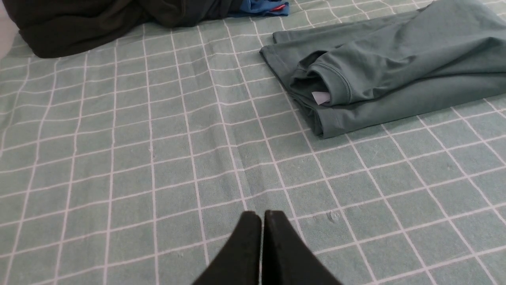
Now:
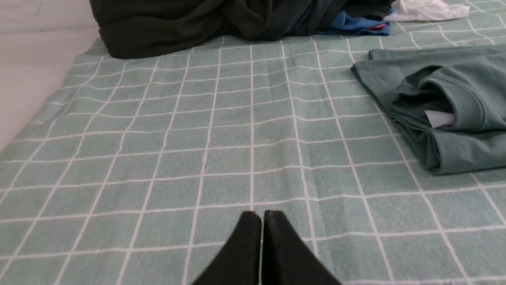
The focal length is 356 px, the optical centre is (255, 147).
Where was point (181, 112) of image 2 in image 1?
[121, 108]
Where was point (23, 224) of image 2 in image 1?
[11, 227]
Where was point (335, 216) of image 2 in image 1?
[256, 180]
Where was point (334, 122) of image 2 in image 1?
[250, 104]
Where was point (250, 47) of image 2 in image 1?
[171, 36]
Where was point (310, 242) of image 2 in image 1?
[241, 201]
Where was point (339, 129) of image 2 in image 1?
[254, 110]
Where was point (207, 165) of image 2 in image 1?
[155, 154]
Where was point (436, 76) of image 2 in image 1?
[318, 64]
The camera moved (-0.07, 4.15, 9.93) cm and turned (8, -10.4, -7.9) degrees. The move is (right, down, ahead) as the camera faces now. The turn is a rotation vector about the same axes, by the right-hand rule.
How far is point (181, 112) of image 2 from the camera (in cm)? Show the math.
Match in image 1: (121, 108)
Lens distortion: small
Corrected for the turn = (121, 108) rotated by (-8, 10.4, 7.9) degrees = (194, 146)
Disparity in y = 146 − 112 = 34 px
Pixels from centre = 146 − 147 = -1 px
Depth = (focal length × move down − pixels from centre × move ahead) / disparity = (356 × 4.15 − (-1) × 9.93) / 34 = (1477.4 − (-9.93)) / 34 = 1487.33 / 34 = 43.7 cm
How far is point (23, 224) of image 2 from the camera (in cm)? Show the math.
Match in image 1: (11, 227)
Lens distortion: small
Corrected for the turn = (11, 227) rotated by (-8, 10.4, 7.9) degrees = (79, 242)
Disparity in x = 79 − 23 = 56 px
Pixels from centre = 79 − 255 = -176 px
Depth = (focal length × move right − pixels from centre × move ahead) / disparity = (356 × (-0.07) − (-176) × 9.93) / 56 = (-24.92 − (-1747.68)) / 56 = 1722.76 / 56 = 30.8 cm
